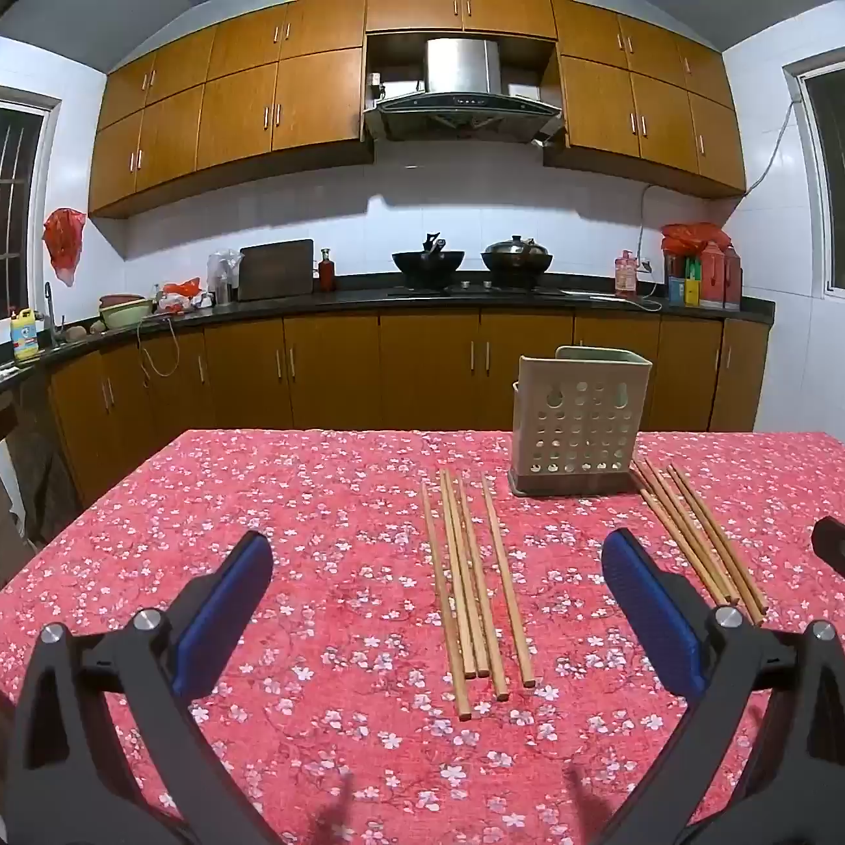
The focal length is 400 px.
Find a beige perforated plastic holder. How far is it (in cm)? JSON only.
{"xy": [577, 423], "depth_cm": 36.5}
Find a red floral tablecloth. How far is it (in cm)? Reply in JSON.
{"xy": [311, 494], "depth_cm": 39.7}
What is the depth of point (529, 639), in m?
0.225
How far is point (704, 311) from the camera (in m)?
1.447
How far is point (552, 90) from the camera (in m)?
1.366
